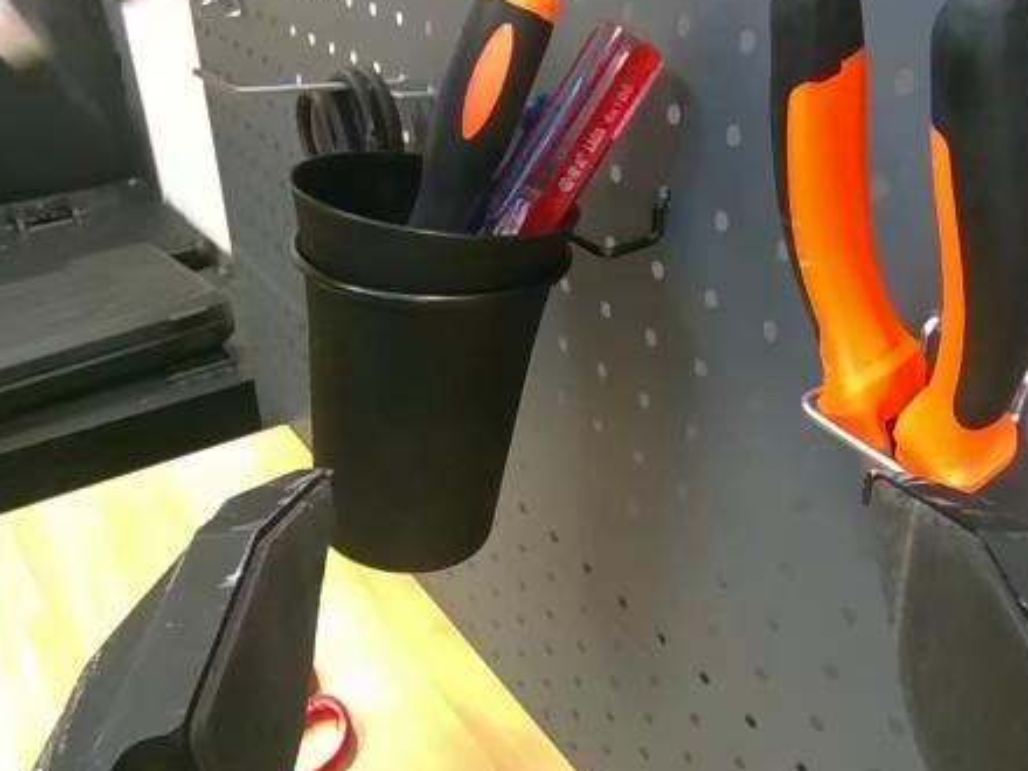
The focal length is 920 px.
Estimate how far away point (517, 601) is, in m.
0.458
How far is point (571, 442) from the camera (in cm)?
37.0
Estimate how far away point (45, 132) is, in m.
1.288
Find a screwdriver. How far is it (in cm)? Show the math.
Pixel: (517, 8)
Edges: (443, 85), (520, 114)
Size in pixels = sqrt((520 - 443)^2 + (114 - 85)^2) = 82 px
Real size: about 2.2 cm
Distance = focal length * real size / size in pixels = 920 * 2.2 / 82 = 24.7 cm
